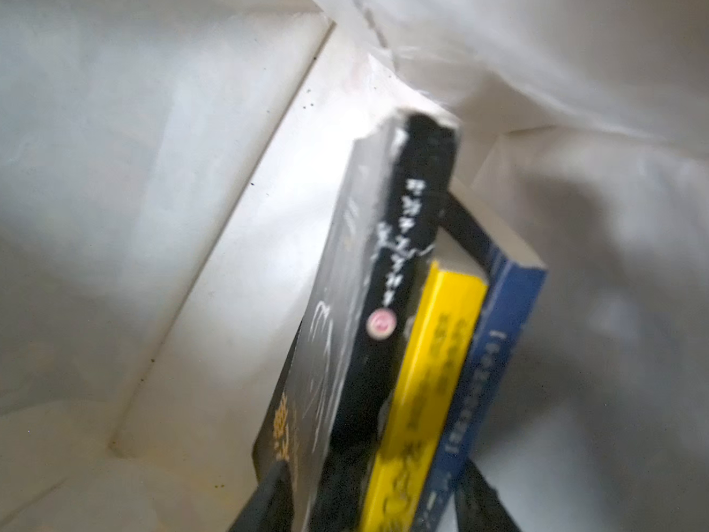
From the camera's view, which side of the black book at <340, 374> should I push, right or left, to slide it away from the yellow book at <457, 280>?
right

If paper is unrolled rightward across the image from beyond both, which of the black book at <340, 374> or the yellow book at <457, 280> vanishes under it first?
the black book

